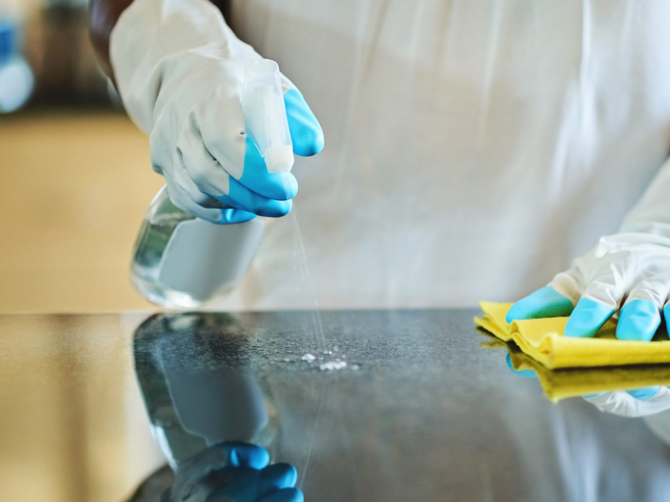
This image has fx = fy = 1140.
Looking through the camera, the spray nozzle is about 25.9 inches away.
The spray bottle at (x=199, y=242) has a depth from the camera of 31.6 inches.
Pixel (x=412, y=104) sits 36.1 inches from the camera.
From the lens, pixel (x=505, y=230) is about 36.5 inches away.
